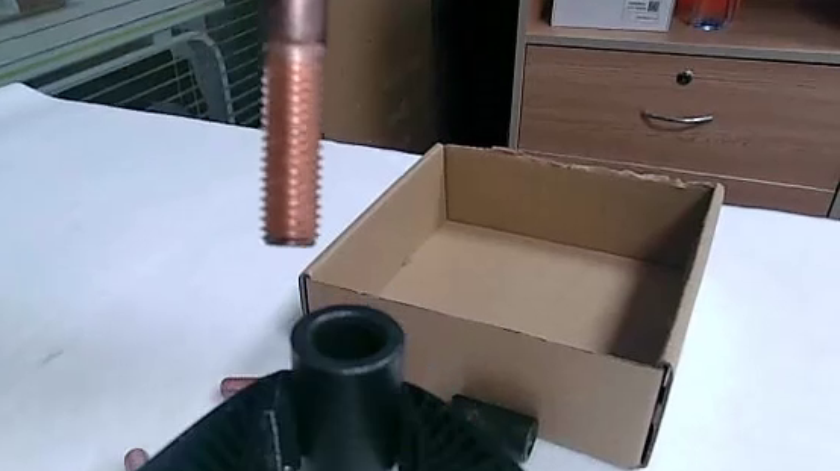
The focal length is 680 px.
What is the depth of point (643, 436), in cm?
25.3
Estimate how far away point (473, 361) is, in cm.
27.1
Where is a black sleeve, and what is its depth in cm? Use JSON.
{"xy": [349, 409], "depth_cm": 12.1}
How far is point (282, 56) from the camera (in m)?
0.103
